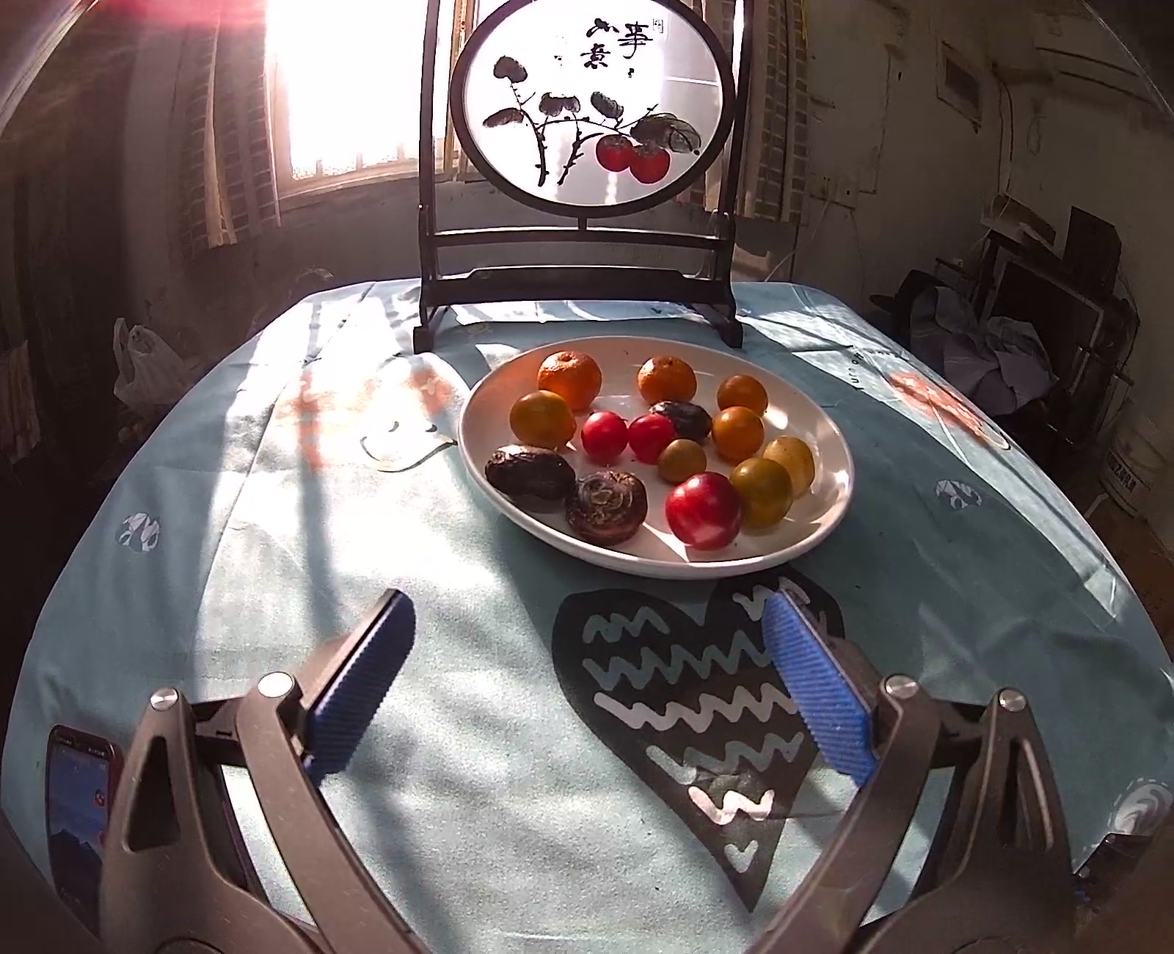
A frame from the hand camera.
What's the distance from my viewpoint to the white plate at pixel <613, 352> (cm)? 38.6
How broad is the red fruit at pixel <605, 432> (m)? 0.030
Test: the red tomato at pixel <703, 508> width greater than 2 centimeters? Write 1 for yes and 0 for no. 1
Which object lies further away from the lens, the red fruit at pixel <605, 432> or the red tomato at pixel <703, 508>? red fruit
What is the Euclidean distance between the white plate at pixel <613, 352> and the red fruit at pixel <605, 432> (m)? 0.133
